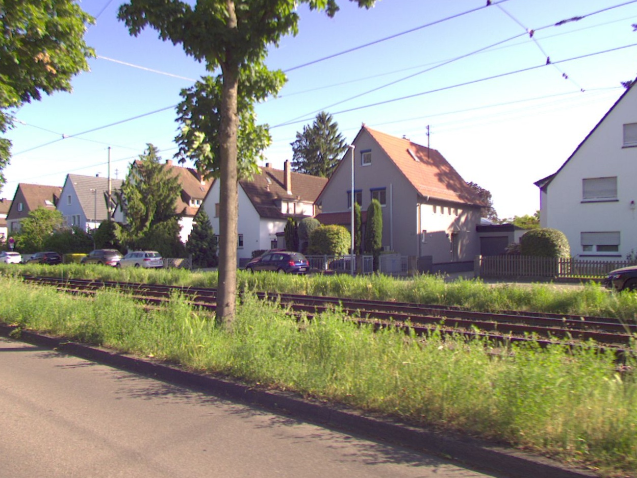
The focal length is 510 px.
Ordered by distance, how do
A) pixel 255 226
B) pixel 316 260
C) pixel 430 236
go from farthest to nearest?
1. pixel 255 226
2. pixel 430 236
3. pixel 316 260

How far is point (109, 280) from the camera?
79.2ft

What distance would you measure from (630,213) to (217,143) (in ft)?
83.9

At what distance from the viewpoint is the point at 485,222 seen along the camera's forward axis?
4654cm

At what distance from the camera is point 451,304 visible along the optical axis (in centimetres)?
1352

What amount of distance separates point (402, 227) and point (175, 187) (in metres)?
23.6

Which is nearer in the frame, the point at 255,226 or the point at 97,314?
the point at 97,314

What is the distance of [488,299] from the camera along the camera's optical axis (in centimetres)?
1263

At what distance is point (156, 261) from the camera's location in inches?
1426

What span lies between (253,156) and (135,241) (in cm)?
3723

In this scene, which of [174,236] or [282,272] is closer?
[282,272]

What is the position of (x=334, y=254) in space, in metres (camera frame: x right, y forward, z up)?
(0.93, 30.53, -0.88)

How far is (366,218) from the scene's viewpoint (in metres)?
32.9

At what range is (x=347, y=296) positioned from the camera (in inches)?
605

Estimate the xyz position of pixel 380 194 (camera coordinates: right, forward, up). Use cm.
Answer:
(424, 3513, 296)

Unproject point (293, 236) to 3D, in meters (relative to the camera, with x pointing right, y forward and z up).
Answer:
(-1.65, 33.64, 0.18)

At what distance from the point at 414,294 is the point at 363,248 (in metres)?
18.6

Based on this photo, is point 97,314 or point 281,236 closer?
point 97,314

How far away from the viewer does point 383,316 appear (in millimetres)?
11700

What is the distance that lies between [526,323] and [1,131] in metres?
14.5

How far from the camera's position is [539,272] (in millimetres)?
22954

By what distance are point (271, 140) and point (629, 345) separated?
262 inches

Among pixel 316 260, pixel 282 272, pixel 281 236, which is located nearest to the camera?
pixel 282 272
